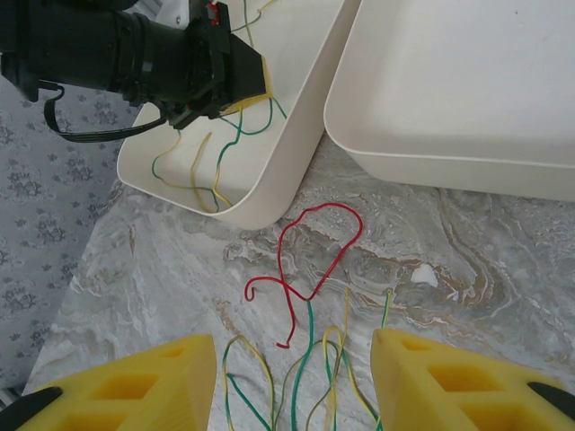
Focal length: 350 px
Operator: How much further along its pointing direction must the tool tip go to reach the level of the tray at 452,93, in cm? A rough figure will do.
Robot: 28cm ahead.
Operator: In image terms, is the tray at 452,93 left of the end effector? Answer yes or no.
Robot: No
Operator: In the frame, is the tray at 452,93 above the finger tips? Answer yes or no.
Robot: Yes.
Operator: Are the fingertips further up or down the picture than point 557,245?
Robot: In the picture, the fingertips appear further down.
